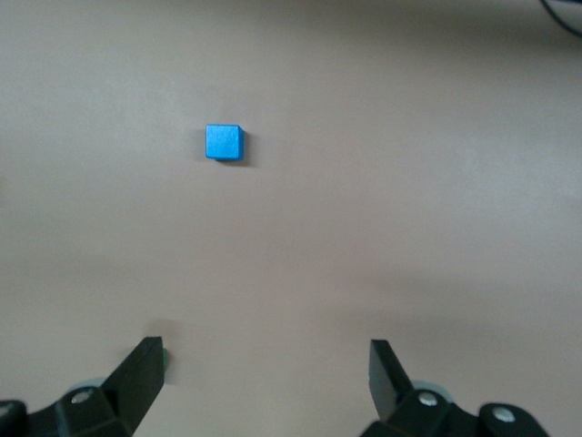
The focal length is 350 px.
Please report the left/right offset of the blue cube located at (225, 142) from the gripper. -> 8.6 cm left
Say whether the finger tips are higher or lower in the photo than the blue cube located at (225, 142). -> lower
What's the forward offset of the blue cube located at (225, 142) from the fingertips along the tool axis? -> 37.1 cm
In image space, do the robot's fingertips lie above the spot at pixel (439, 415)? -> yes
